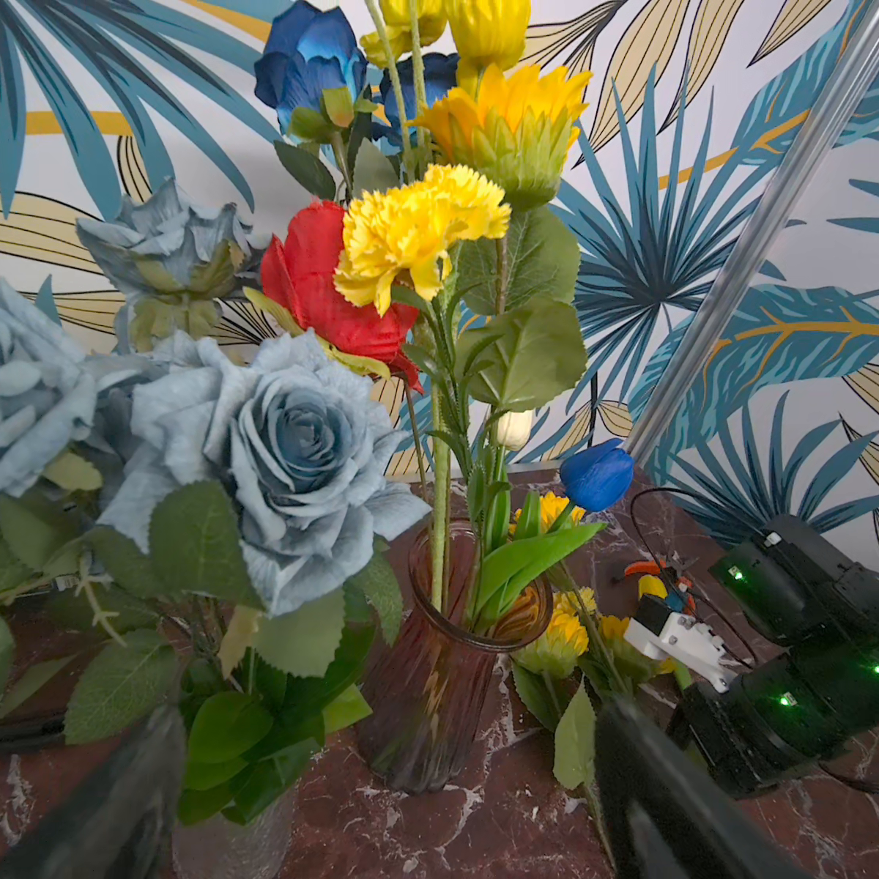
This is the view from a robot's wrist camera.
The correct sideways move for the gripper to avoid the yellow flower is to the left.
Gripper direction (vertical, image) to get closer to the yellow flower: up.
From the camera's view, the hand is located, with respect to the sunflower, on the left.
